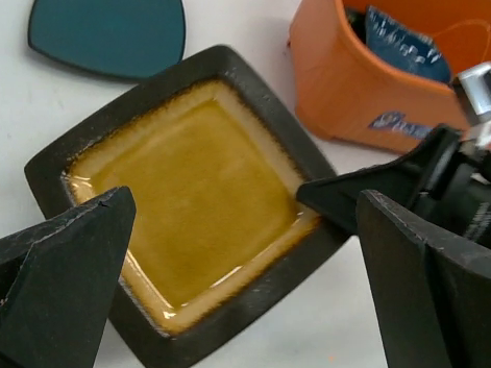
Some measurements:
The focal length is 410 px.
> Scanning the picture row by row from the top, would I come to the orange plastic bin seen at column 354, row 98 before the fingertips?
yes
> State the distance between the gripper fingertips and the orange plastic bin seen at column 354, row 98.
37.5 cm
